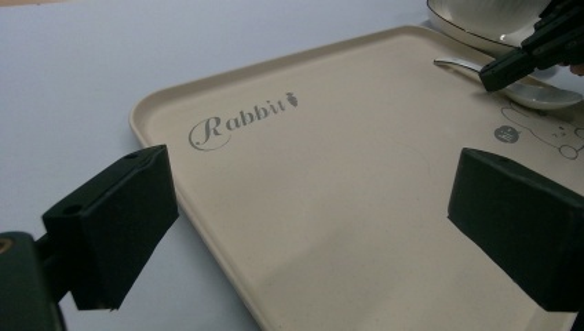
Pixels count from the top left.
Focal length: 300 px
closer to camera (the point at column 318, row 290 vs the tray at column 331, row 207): point at column 318, row 290
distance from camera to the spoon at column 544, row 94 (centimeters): 29.6
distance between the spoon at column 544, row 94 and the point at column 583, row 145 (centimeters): 6.2
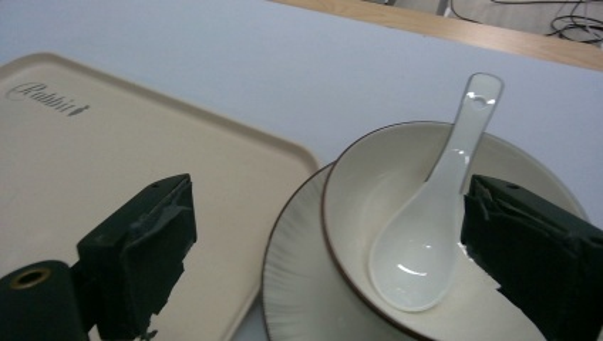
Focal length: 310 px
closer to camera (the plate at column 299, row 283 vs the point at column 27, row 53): plate at column 299, row 283
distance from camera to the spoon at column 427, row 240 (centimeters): 17.2
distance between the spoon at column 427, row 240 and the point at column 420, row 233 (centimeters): 0.5
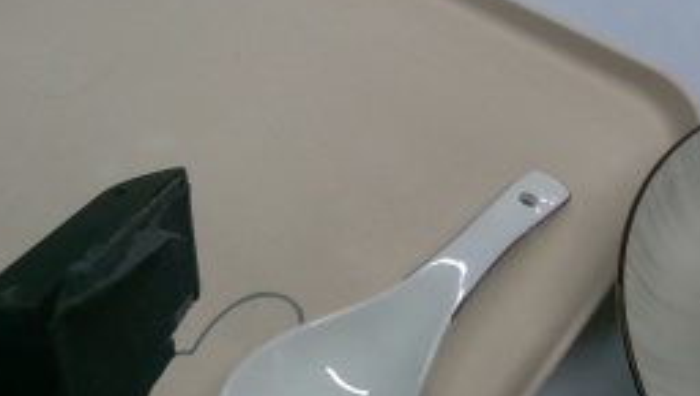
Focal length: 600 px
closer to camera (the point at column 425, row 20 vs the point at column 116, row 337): point at column 116, row 337
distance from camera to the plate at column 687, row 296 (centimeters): 17.3
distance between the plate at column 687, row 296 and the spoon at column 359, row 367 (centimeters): 10.1
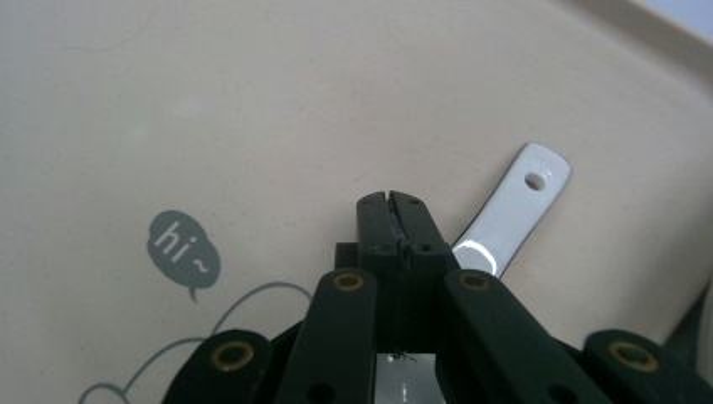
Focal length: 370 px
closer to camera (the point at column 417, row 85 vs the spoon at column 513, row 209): spoon at column 513, row 209
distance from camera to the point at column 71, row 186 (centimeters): 13.2
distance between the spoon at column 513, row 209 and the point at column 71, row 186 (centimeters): 15.6
